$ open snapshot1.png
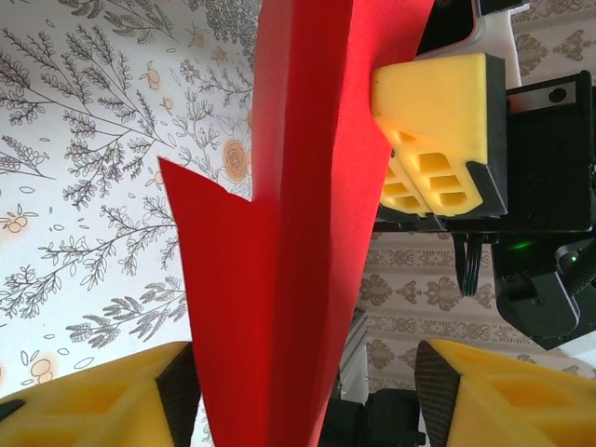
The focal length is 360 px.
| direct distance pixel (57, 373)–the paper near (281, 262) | 17.4 cm. |
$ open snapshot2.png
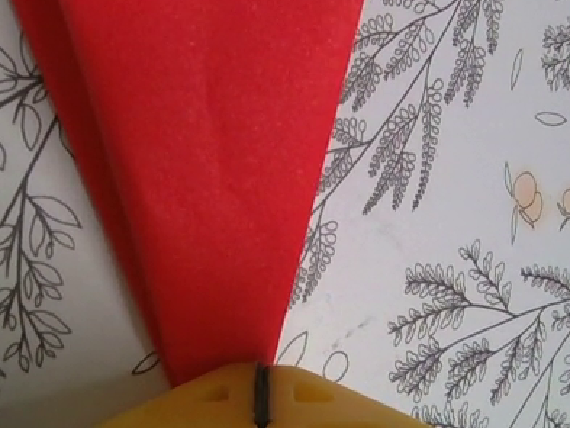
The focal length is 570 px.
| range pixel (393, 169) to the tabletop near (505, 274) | 4.5 cm. |
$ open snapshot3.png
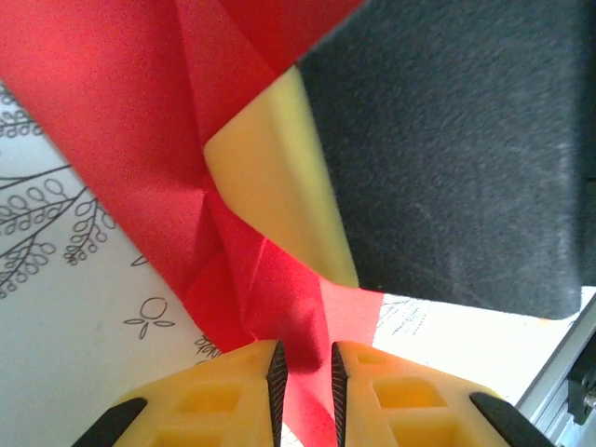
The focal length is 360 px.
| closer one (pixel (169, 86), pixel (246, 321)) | Pixel (169, 86). |
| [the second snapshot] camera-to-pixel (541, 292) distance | 14.8 cm. |
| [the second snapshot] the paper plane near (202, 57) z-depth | 8.0 cm. |
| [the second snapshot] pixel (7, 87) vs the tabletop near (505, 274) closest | Pixel (7, 87). |
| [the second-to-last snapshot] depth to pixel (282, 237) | 9.0 cm. |
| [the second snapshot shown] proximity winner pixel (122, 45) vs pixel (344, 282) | Pixel (122, 45). |
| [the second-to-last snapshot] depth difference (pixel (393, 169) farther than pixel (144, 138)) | 3.9 cm. |
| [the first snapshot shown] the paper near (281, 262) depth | 8.2 cm. |
